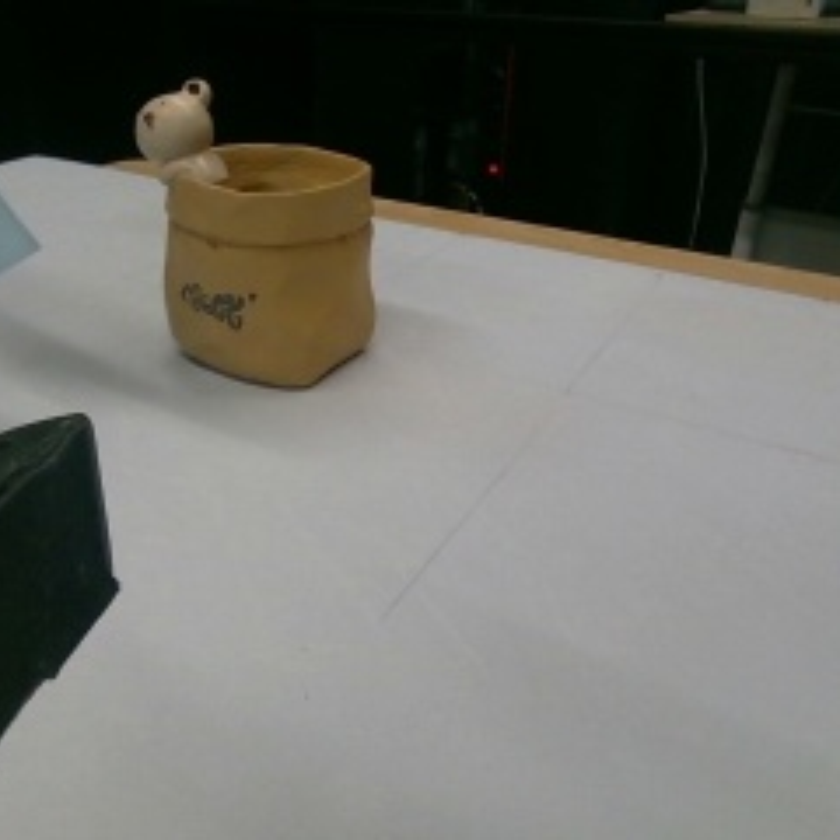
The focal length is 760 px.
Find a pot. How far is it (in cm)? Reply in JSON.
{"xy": [267, 260], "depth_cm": 26.8}
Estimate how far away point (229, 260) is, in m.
0.270
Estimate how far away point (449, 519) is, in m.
0.228
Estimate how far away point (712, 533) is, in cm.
22.1
